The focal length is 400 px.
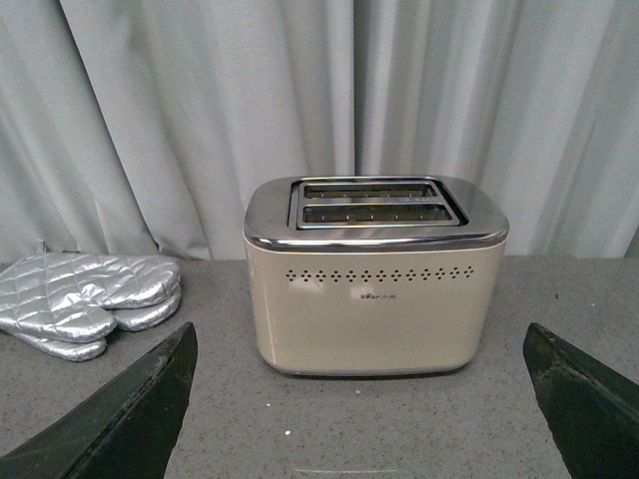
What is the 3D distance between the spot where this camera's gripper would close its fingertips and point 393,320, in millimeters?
293

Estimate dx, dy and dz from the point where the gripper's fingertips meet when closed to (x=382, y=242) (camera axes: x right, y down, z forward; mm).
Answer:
(45, -23, 233)

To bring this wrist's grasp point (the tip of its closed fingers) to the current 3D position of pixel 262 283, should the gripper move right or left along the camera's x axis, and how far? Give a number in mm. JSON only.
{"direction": "left", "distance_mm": 62}

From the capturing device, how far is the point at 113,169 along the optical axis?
0.547m

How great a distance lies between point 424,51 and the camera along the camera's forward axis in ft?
1.776

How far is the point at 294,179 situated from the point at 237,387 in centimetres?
23.6

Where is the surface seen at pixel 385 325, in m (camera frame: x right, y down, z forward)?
(0.064, 0.079, 0.385)

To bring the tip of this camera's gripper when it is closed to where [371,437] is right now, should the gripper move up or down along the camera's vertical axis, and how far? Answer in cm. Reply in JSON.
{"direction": "down", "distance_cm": 16.2}

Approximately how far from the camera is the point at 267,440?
0.374m

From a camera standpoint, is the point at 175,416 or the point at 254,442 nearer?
the point at 175,416

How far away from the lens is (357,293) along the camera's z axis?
1.190ft

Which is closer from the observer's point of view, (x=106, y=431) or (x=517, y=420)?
(x=106, y=431)

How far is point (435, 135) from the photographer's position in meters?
0.580

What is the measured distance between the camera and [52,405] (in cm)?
41.0

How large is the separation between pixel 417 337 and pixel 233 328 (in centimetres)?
23.5

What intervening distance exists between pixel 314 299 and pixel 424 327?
0.115 metres

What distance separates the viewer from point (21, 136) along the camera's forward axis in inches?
21.03

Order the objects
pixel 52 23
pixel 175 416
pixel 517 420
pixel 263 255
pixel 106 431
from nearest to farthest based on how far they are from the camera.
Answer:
1. pixel 106 431
2. pixel 175 416
3. pixel 263 255
4. pixel 517 420
5. pixel 52 23

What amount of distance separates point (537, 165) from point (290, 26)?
0.400 meters

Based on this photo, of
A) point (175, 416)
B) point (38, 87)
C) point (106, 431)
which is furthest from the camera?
point (38, 87)

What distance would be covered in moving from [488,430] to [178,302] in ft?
1.304

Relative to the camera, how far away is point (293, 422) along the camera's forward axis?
1.281 feet

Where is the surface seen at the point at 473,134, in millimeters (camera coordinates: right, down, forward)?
(213, -153, 549)

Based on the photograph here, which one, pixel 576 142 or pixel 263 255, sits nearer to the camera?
pixel 263 255

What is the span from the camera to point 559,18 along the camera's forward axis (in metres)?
0.492

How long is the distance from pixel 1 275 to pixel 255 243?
428 millimetres

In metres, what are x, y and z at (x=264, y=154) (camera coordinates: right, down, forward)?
(-0.077, -0.123, 0.544)
